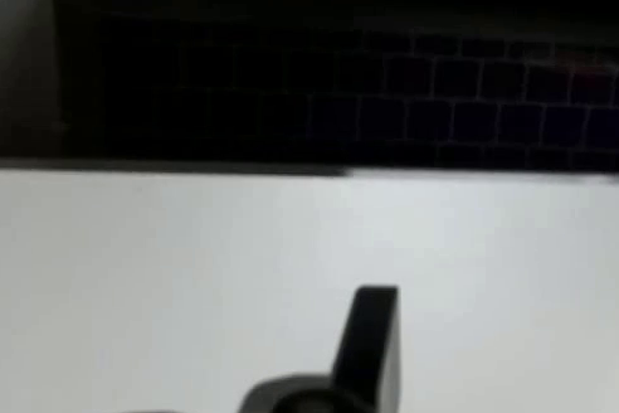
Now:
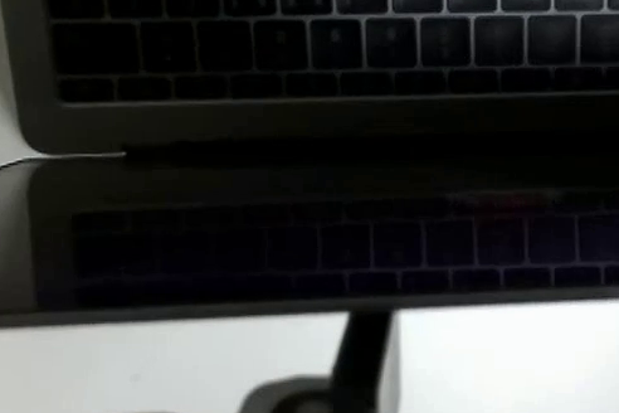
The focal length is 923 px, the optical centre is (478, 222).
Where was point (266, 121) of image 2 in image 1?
out of view
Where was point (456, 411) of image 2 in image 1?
[439, 241]
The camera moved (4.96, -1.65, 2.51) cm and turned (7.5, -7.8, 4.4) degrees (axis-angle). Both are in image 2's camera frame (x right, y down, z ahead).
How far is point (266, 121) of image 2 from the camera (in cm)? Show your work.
In image 1: out of view, so can't triangulate
Depth by eye ≈ 32.5 cm
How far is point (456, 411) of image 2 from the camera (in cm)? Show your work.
In image 1: (439, 241)
Lens distortion: small
Without the rotation = (439, 241) rotated by (-7.5, 7.8, -4.4) degrees = (572, 361)
Shift in x = 572 - 456 = 116 px
Pixels from centre = 572 - 478 = 94 px
Depth = (focal length · move right - pixels from centre · move ahead) / shift = (923 · 4.96 - 94 · 2.51) / 116 = (4578.08 - 235.94) / 116 = 4342.14 / 116 = 37.4 cm
